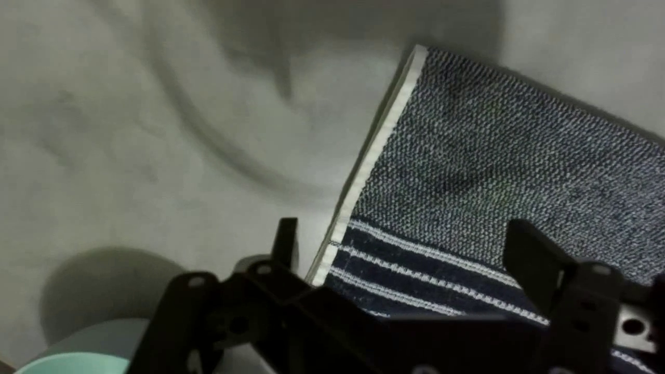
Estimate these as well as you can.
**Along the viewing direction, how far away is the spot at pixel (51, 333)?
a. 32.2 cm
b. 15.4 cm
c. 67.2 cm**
a.

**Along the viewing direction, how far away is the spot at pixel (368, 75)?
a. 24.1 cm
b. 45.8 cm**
a.

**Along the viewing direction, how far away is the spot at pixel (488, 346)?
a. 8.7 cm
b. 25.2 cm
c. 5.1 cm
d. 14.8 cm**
a.

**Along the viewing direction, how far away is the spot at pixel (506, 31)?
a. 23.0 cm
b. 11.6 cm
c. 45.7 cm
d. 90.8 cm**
a.

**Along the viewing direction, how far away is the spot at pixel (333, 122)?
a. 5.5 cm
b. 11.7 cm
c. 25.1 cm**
c.

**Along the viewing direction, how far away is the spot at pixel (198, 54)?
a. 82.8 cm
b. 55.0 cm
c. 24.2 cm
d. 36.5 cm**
c.

